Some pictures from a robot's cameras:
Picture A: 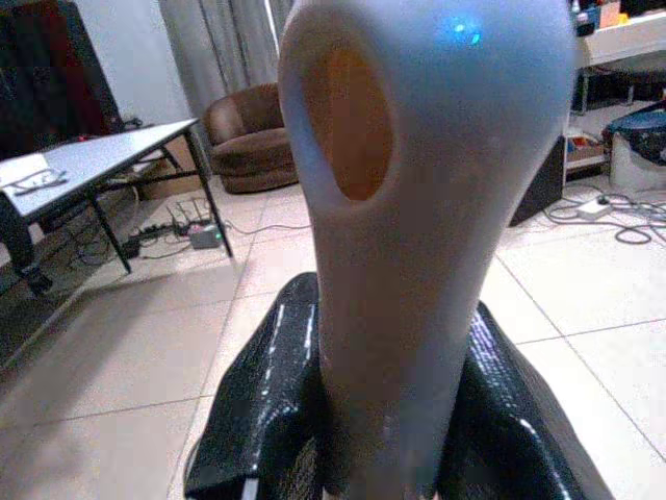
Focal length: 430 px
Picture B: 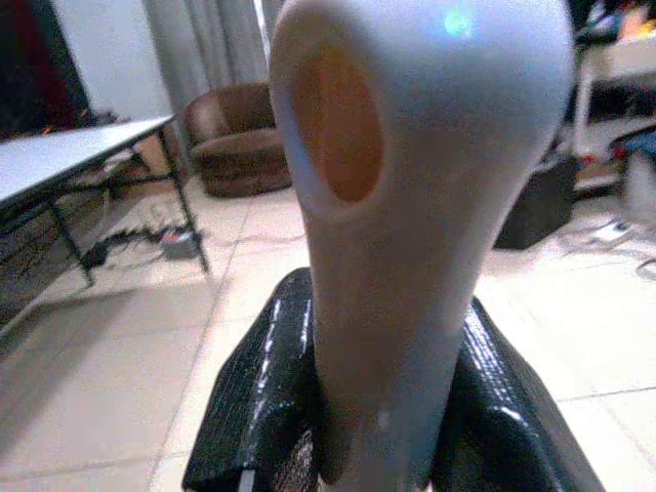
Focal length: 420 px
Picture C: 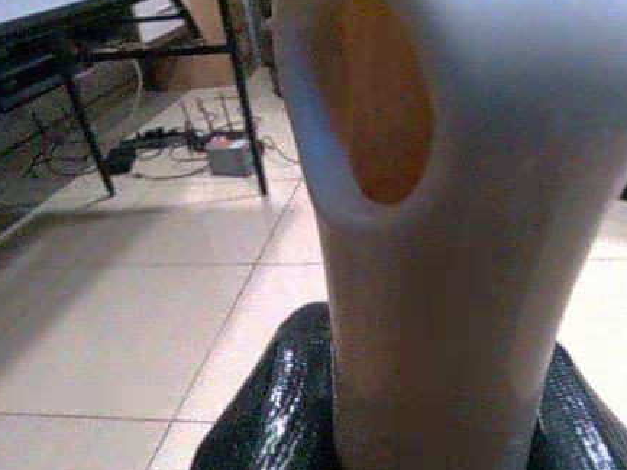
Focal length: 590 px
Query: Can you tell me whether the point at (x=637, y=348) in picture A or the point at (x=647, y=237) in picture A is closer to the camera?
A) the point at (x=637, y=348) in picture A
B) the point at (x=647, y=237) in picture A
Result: A)
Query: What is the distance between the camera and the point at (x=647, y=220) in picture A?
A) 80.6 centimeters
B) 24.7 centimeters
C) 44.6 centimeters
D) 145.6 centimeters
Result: D)
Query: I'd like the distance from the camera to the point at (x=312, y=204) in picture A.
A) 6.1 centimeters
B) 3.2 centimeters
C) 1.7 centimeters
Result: A)
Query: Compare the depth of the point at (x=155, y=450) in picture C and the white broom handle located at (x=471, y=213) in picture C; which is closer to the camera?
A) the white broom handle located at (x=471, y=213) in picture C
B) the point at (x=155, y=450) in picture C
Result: A)
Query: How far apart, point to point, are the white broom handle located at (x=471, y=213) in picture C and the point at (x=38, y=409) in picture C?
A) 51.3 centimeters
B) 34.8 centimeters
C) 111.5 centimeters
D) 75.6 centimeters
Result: C)
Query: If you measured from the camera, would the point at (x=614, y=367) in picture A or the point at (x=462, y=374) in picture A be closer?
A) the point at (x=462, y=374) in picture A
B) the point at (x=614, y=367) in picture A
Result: A)
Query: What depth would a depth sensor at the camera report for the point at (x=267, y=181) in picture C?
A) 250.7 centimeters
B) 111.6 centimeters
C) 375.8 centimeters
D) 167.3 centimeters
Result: D)
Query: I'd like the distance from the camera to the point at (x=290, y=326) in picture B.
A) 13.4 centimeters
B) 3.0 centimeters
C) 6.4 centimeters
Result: C)
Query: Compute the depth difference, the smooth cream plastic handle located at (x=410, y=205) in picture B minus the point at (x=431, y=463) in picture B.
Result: -2.4 centimeters
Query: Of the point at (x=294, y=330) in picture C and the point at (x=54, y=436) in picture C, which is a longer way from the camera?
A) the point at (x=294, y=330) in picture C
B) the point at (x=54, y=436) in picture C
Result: B)
